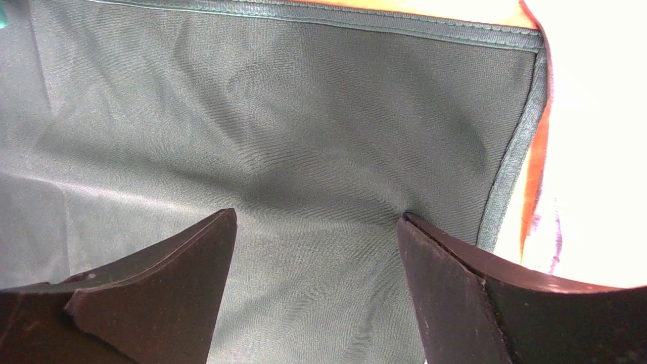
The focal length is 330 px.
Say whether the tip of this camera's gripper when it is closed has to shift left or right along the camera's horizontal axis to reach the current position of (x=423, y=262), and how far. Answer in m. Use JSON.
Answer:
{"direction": "right", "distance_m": 0.038}

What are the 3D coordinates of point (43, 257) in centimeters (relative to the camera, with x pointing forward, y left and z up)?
(23.0, 19.7, -5.4)

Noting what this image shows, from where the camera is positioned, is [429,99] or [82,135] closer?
[429,99]

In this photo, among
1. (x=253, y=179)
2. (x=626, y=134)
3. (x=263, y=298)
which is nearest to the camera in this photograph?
(x=626, y=134)

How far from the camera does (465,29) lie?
0.121m

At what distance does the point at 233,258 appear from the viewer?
185mm

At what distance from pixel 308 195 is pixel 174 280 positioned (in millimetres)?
83

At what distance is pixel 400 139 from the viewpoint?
0.460 ft

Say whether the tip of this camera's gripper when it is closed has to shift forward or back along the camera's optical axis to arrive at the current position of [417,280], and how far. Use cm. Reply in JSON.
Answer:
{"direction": "back", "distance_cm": 2.5}

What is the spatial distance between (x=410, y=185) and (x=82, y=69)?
180mm

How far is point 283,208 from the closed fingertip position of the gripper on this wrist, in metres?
0.024

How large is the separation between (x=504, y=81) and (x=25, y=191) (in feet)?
0.928

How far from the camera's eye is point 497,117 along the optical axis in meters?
0.128

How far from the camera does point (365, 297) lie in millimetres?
170

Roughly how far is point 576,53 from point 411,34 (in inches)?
2.29

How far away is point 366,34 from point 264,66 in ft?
0.153

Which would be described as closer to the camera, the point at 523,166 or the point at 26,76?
the point at 523,166

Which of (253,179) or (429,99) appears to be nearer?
(429,99)

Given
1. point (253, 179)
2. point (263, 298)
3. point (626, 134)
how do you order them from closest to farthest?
point (626, 134) < point (253, 179) < point (263, 298)

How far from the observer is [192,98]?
0.160 metres

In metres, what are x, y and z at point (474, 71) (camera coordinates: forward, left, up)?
(0.125, -0.060, 0.042)

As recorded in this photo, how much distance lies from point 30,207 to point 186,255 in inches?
7.73

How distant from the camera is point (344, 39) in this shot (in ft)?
0.437

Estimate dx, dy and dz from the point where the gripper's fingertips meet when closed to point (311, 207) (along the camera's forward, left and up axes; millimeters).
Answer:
(12, 3, 4)

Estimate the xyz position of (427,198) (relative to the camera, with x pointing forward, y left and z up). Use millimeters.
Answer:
(145, -48, -8)

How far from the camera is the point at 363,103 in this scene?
139 millimetres

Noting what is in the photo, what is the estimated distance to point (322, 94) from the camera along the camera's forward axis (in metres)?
0.143
